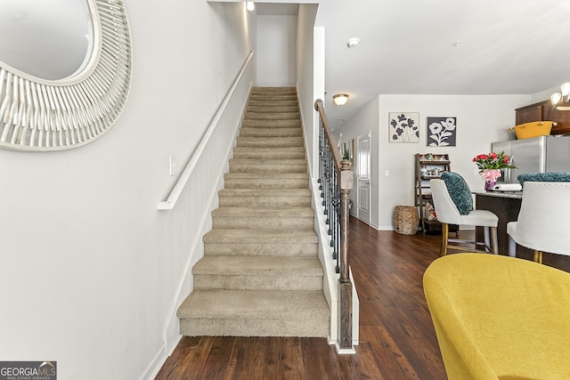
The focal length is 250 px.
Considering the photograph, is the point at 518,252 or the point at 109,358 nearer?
the point at 109,358

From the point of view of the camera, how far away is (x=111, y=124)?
1.03 m

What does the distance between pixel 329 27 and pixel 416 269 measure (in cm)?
295

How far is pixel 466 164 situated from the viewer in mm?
5094

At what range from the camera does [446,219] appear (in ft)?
9.69

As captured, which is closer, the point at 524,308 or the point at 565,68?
the point at 524,308

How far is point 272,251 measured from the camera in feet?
7.09

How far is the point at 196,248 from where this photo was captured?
2010 millimetres

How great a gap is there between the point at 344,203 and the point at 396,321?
1.02m

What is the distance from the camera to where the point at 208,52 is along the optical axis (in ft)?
7.64

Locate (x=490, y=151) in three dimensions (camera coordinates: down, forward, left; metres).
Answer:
(-0.78, 5.05, -4.17)

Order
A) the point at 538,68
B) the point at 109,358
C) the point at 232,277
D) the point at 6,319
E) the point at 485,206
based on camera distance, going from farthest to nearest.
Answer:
the point at 538,68, the point at 485,206, the point at 232,277, the point at 109,358, the point at 6,319

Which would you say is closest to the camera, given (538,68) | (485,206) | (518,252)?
(518,252)

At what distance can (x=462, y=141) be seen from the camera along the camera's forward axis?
5109mm

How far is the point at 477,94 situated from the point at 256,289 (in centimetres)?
587

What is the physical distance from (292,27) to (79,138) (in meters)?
6.70

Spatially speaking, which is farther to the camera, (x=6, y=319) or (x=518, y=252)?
(x=518, y=252)

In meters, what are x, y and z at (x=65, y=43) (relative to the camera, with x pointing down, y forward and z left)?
(-0.48, 0.81, 0.71)

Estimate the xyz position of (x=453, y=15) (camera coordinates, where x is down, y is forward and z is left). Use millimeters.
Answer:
(-1825, 2600, -1765)

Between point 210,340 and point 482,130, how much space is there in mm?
6117

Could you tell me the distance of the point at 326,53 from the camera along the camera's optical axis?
3.46 meters

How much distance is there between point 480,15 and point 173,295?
12.7 feet

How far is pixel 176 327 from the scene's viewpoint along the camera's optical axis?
163cm
